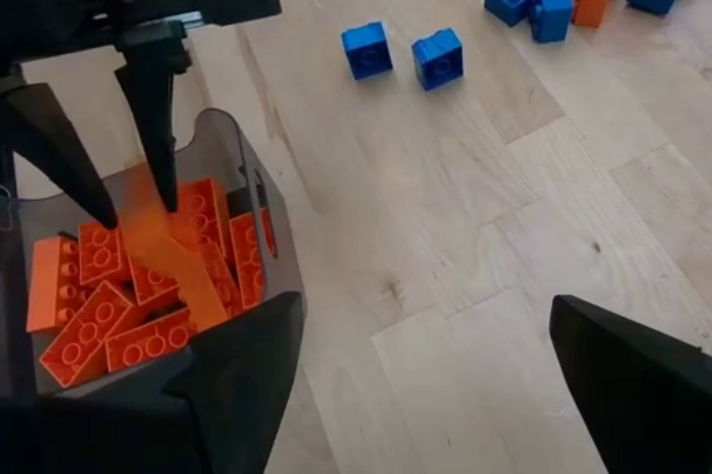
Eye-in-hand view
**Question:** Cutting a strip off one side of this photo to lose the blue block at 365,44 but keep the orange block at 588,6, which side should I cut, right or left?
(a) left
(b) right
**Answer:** a

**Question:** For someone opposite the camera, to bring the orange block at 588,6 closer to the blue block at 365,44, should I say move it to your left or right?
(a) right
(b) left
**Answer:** a

